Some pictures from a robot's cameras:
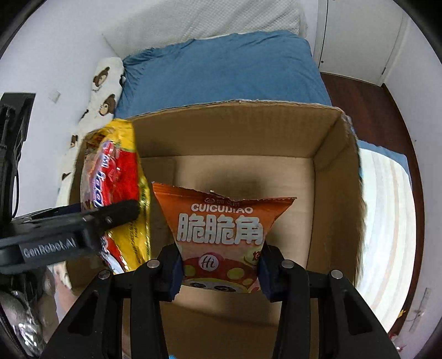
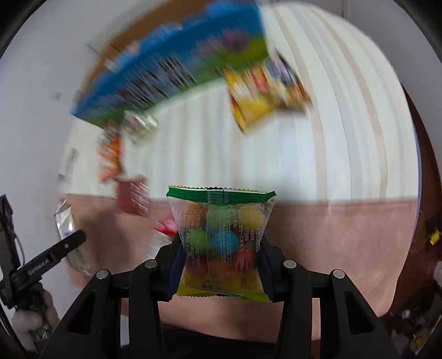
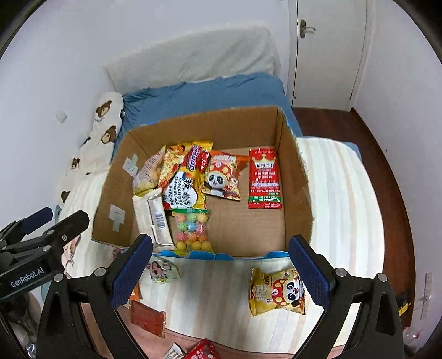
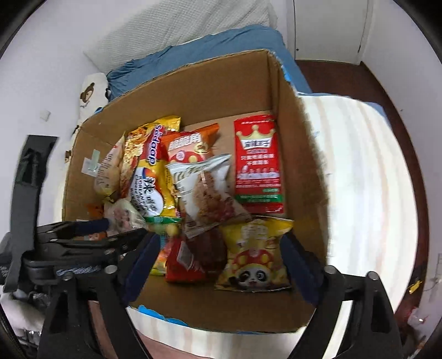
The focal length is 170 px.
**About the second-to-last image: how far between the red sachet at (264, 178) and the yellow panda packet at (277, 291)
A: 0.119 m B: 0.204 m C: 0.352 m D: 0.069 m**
B

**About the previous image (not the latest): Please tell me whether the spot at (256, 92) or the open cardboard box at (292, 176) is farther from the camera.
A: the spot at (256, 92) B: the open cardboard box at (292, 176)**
A

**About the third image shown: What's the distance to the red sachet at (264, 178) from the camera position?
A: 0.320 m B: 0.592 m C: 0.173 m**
A

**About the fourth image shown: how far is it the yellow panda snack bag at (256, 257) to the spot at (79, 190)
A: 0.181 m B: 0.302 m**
B

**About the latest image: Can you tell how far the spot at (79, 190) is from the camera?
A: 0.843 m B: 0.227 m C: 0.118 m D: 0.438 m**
B

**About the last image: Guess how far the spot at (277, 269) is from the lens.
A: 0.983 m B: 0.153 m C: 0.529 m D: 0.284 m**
B

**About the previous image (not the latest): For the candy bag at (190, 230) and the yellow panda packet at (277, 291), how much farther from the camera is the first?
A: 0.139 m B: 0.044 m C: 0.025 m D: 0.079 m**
D

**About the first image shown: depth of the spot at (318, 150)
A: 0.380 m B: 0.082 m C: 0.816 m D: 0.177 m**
D

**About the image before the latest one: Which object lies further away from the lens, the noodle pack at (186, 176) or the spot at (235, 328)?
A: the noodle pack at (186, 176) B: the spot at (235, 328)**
A

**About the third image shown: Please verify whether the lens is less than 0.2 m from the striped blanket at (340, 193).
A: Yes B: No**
B

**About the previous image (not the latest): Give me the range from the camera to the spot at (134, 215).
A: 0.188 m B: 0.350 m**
B

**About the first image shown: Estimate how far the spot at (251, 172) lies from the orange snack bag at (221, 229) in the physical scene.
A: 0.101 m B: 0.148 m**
B

